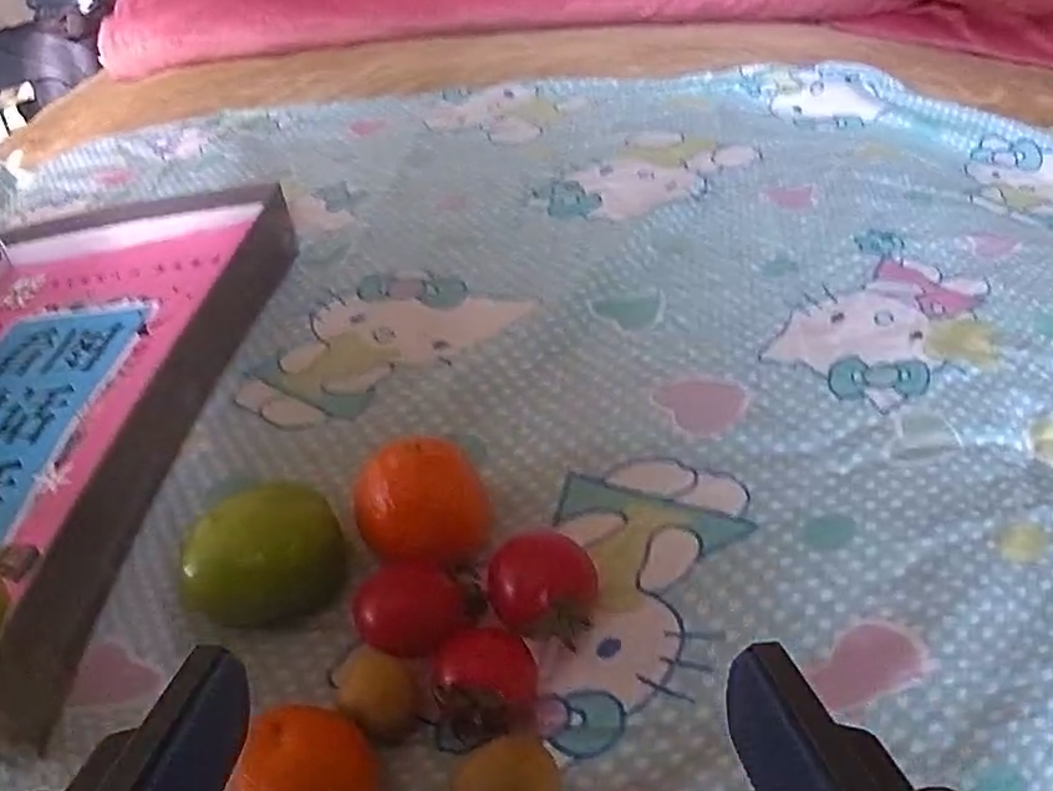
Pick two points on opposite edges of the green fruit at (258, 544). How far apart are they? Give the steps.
Physical span ≈ 4.1 cm
Opposite edges: (245, 491), (277, 621)
Span in the image = √((277 - 245)² + (621 - 491)²) = 134 px
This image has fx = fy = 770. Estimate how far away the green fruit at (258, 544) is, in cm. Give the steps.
Distance = focal length · physical span / span in the image = 770 · 4.1 / 134 = 23.6 cm
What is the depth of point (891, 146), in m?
0.405
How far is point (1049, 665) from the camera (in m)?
0.166
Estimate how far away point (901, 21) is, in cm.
60.2
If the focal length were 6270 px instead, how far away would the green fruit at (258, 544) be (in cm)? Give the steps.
Distance = focal length · physical span / span in the image = 6270 · 4.1 / 134 = 191.8 cm
